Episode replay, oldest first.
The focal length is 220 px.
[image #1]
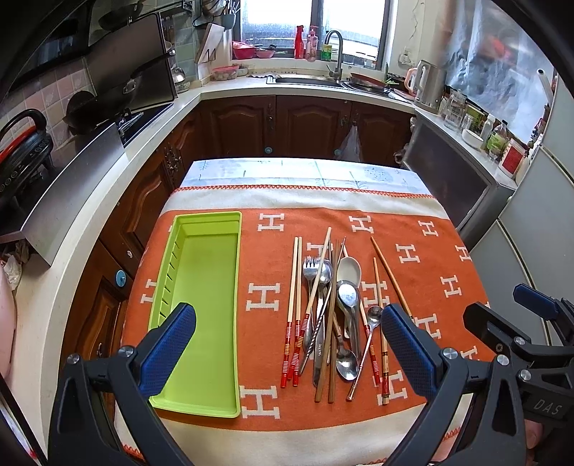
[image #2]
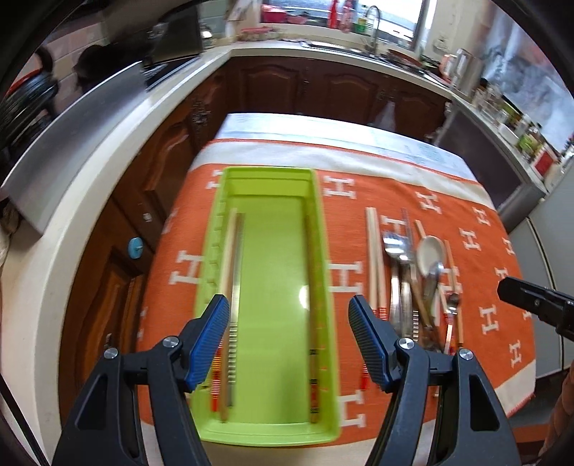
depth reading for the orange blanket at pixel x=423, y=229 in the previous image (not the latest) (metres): 0.42
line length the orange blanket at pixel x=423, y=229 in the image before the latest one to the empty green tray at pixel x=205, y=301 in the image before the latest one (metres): 0.45
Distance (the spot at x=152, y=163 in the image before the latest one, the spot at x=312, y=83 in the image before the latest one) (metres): 0.91
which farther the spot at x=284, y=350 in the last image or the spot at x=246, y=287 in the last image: spot at x=246, y=287 in the last image
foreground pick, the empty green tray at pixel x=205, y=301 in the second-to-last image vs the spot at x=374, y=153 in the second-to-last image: empty green tray at pixel x=205, y=301 in the second-to-last image
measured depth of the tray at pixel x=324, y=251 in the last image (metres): 0.21
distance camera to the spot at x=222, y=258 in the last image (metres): 0.24
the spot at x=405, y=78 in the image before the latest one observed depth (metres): 0.92
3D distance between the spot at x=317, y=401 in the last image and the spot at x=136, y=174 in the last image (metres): 0.41
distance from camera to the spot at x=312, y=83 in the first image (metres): 0.94
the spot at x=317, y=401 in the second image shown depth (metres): 0.17
